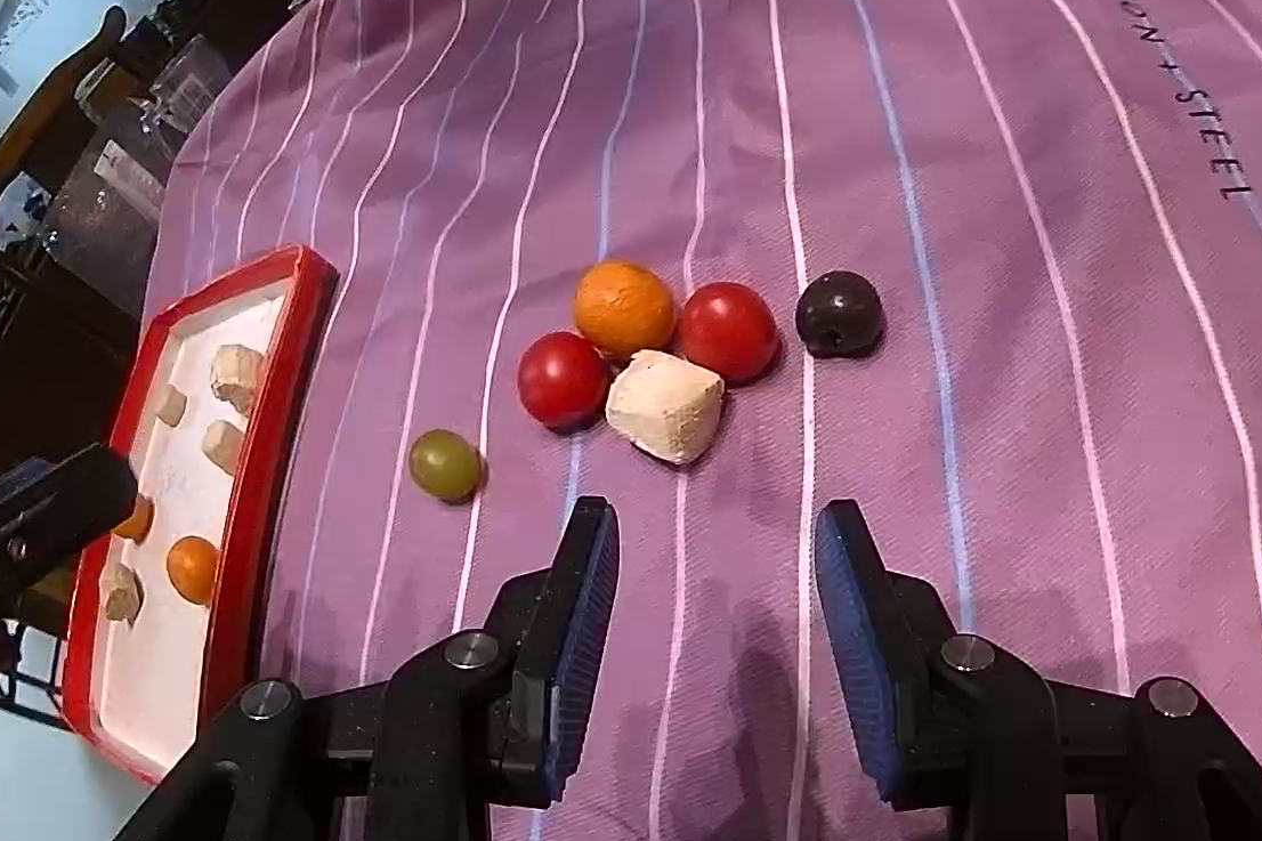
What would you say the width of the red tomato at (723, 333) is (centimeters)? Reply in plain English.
In reality, the red tomato at (723, 333) is 3.3cm wide.
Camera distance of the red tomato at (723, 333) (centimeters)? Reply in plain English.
In this image, the depth of the red tomato at (723, 333) is roughly 21.5cm.
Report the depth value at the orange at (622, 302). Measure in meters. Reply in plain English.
The depth of the orange at (622, 302) is 0.229m.
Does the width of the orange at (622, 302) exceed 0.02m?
yes
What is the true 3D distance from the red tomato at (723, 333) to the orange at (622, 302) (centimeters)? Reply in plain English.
A string stretched from the red tomato at (723, 333) to the orange at (622, 302) would measure 3.8cm.
